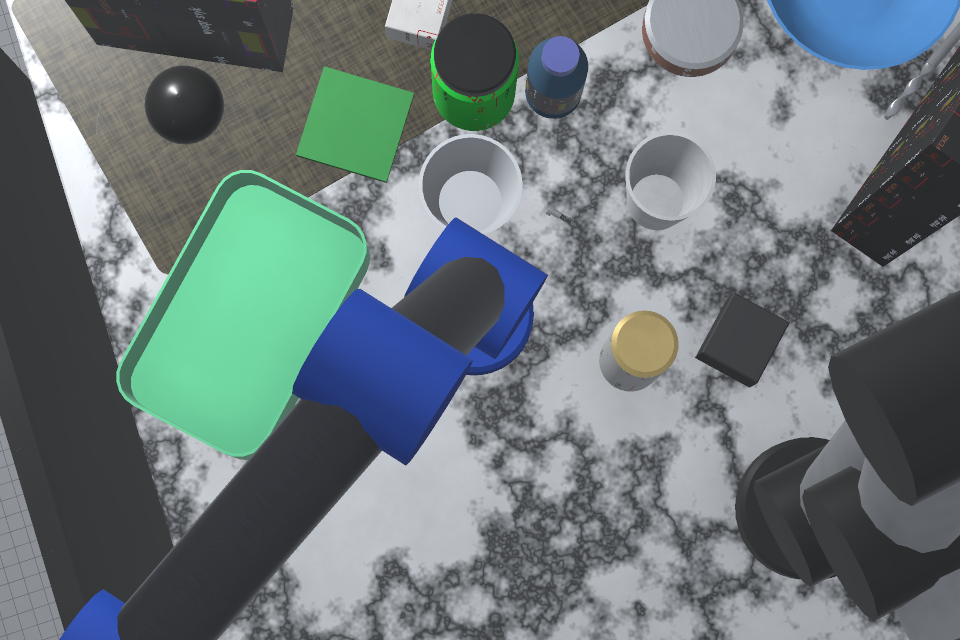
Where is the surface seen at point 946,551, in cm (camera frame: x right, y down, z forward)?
(28.0, 13.9, 108.7)

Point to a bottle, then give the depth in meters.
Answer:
(556, 77), 1.477 meters

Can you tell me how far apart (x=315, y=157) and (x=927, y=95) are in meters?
0.53

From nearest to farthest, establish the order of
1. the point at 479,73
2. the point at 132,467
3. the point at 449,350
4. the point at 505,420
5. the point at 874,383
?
the point at 874,383, the point at 449,350, the point at 479,73, the point at 505,420, the point at 132,467

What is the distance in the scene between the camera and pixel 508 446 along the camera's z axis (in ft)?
5.05

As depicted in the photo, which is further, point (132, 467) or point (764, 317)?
point (132, 467)

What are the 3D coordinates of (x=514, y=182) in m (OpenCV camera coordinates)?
(0.029, -0.114, 1.508)

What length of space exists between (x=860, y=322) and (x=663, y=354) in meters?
0.23

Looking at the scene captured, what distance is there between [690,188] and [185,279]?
43.8 cm

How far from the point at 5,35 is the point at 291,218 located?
1.03m

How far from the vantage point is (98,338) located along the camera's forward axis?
1804 mm

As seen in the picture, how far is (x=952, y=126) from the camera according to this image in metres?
1.23

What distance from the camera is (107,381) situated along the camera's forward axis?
5.819 ft

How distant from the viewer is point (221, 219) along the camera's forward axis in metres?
1.56

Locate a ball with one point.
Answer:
(184, 104)

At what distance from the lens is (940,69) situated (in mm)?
1585

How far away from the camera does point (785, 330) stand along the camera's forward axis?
1511mm

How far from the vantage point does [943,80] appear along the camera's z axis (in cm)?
149.7

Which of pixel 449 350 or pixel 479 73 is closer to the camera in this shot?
pixel 449 350
